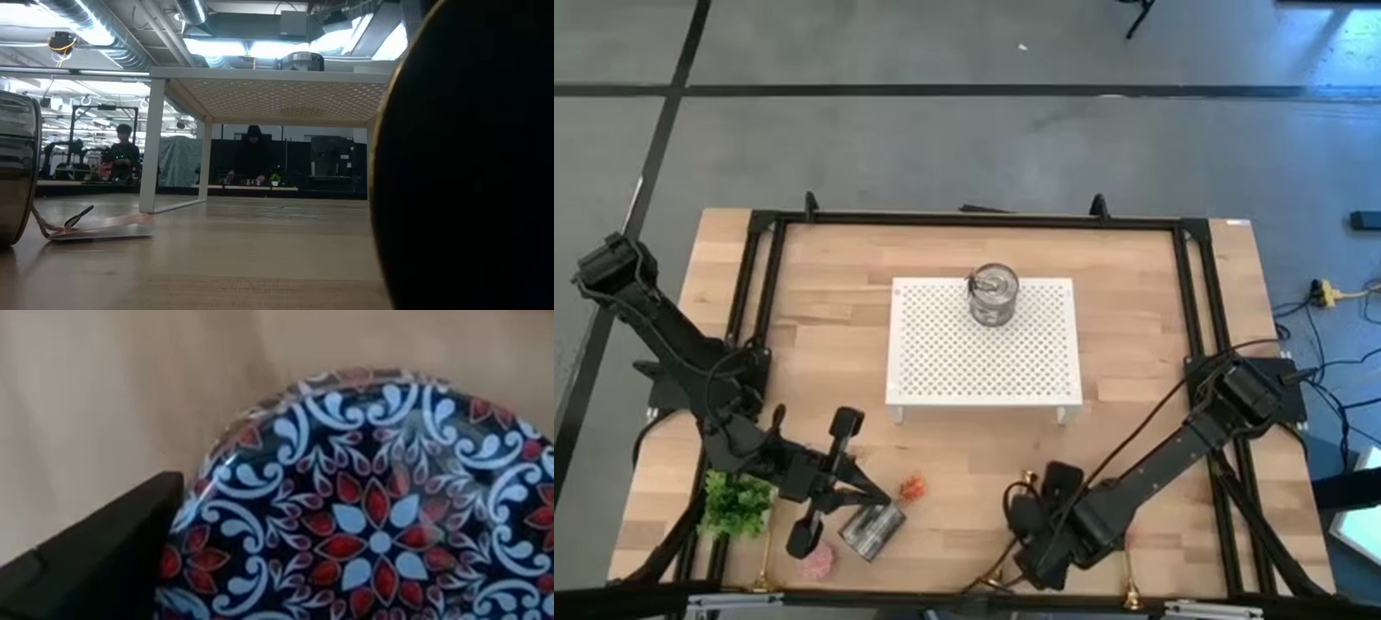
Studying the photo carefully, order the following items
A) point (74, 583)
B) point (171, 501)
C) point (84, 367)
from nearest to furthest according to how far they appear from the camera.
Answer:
point (74, 583)
point (171, 501)
point (84, 367)

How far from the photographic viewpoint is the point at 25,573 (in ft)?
0.23

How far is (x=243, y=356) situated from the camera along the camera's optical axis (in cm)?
11.1

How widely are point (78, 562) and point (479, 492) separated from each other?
0.05 metres

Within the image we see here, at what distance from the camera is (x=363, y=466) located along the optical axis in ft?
0.26

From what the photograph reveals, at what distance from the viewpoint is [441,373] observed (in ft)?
0.36

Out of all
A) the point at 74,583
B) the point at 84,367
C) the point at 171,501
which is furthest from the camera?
the point at 84,367

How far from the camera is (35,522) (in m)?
0.12

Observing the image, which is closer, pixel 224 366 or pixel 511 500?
pixel 511 500

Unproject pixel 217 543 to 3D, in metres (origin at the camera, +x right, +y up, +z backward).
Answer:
(-0.008, -0.010, -0.082)

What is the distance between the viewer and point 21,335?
0.373ft

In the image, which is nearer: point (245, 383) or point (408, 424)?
point (408, 424)

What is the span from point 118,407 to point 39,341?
0.02 metres

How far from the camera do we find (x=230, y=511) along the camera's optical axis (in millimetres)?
81

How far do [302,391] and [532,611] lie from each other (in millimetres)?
42

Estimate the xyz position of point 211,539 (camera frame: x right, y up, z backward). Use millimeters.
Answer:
(-8, -9, -82)

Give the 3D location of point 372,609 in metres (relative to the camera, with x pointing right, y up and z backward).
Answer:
(0.013, -0.019, -0.082)

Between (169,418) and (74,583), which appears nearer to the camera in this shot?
(74,583)

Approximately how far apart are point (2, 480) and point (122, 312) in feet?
0.13

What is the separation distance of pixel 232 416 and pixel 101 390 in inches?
0.97

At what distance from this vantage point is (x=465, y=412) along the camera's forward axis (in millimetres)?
78

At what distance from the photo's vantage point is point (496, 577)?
0.08m

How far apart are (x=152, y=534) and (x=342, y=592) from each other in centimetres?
2.7
